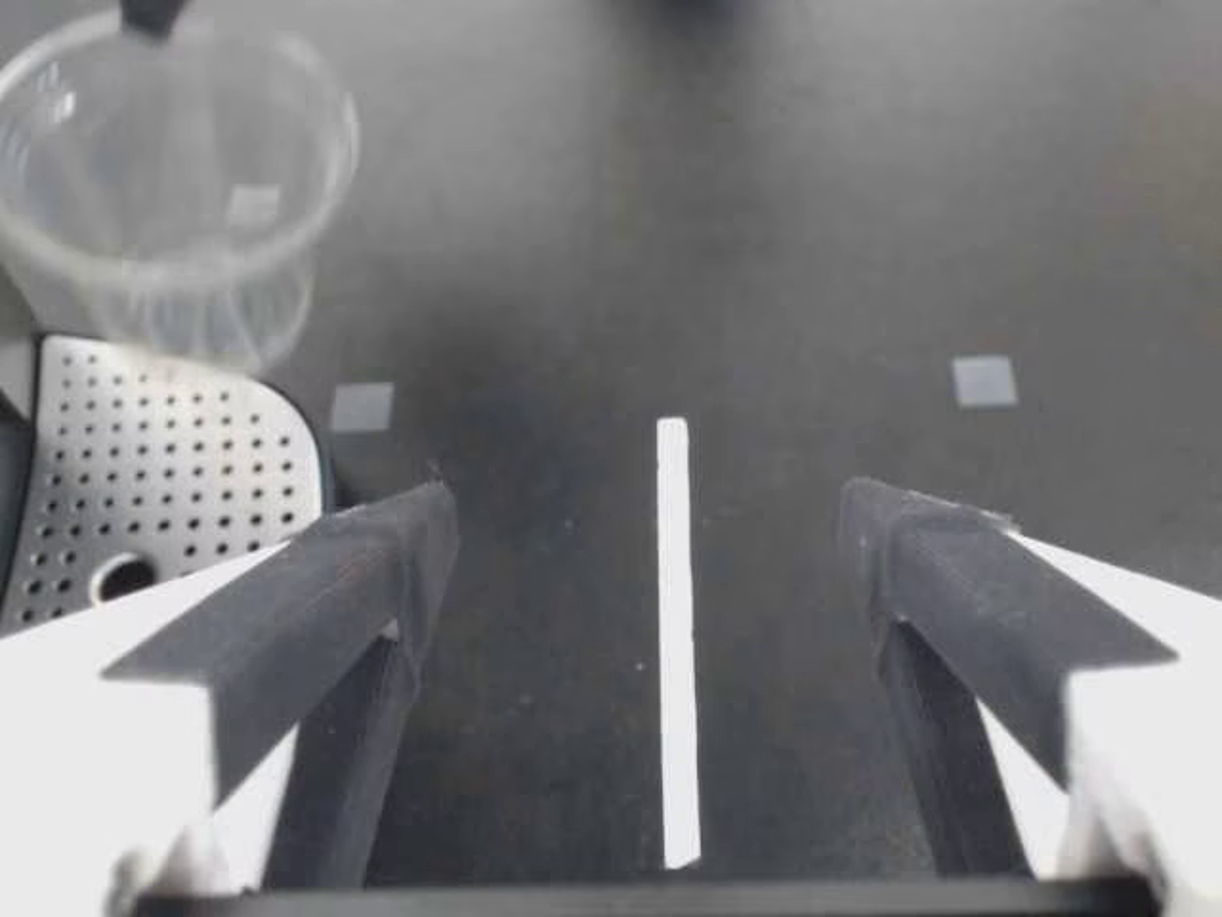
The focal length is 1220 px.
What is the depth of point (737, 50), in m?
0.502
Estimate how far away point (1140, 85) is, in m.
0.481
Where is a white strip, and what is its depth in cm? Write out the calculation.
Position in the image: (673, 633)
Edge pixels: (670, 417), (682, 866)
Span in the image = √((682 − 670)² + (866 − 417)²) = 449 px
Real span ≈ 14.7 cm
Distance from the camera = focal length × real span ÷ span in the image = 1220 × 14.7 ÷ 449 = 39.9 cm
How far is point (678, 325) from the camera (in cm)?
43.3
